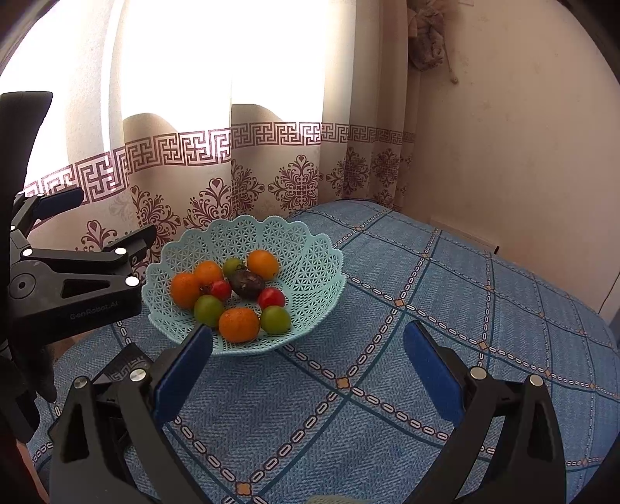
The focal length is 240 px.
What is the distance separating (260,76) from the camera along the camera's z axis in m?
0.359

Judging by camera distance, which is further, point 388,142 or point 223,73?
point 388,142

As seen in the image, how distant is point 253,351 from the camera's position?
15.7 cm

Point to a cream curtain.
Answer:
(271,174)

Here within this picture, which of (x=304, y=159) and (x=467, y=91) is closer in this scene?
(x=304, y=159)

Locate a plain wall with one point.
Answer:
(503, 155)

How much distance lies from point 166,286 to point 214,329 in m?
0.078

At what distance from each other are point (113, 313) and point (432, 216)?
4.357ft

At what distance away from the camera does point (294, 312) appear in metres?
0.254

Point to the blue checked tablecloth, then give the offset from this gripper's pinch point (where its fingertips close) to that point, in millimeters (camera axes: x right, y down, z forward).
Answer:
(426, 294), offset (157, 15, 158)

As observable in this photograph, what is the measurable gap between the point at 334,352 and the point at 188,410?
149mm

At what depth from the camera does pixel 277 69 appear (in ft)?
1.187

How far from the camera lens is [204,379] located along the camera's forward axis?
0.593 feet

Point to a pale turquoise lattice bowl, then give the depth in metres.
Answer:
(310, 252), 0.302 metres

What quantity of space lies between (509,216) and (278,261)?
1.201 m

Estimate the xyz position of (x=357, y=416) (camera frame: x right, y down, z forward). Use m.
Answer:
(0.042, 0.134, 0.164)

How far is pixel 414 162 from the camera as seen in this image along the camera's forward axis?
1.072 metres

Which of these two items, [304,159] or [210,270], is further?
[304,159]

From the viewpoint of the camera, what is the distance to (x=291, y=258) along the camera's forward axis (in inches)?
12.30

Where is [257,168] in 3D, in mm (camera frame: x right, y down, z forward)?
(-106, -185, 475)

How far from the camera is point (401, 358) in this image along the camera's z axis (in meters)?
0.214
